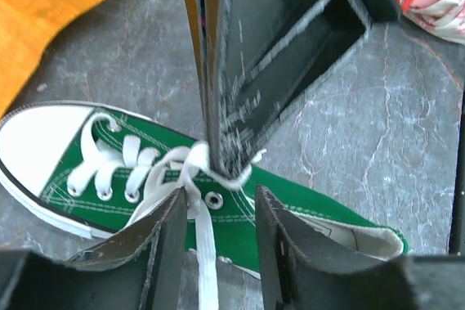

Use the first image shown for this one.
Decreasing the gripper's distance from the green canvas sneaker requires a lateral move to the left.
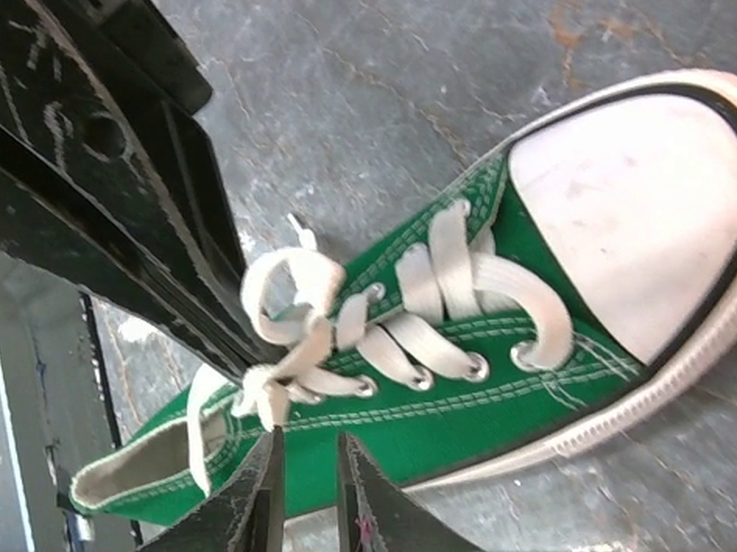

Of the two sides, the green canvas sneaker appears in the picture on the right.
